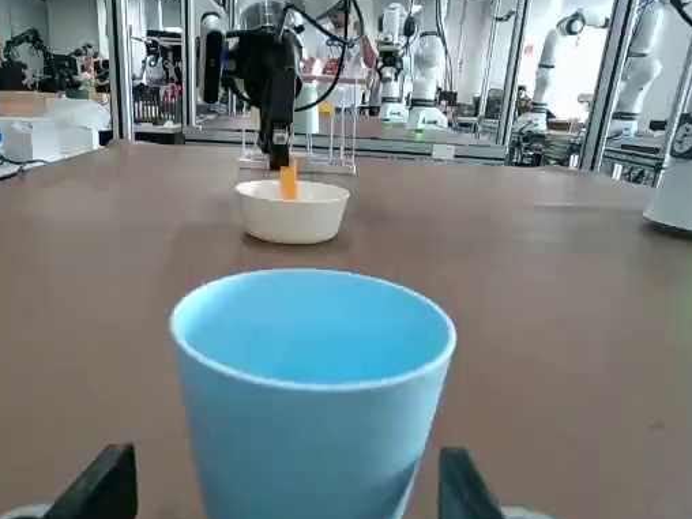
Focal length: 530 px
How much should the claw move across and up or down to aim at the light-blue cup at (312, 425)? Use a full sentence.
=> Depth aside, aligning with the light-blue cup at (312, 425) needs a move of 0.8 centimetres to the right and 2.4 centimetres up.
